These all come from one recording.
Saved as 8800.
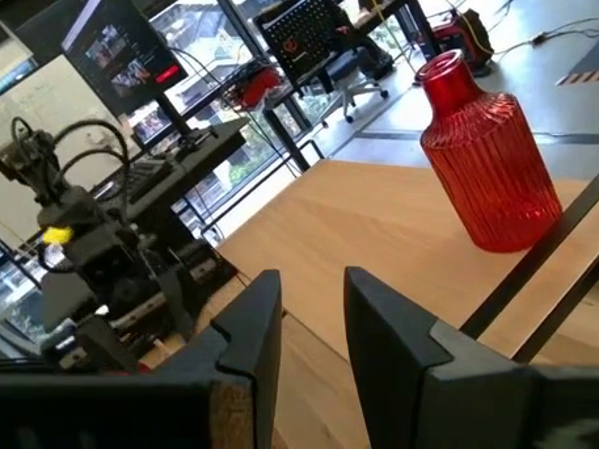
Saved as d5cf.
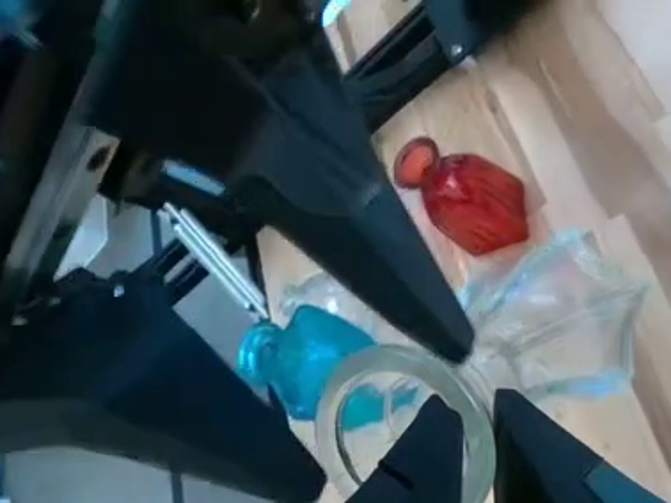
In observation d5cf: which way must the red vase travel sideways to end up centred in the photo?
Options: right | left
left
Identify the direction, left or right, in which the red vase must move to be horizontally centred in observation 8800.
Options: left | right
left
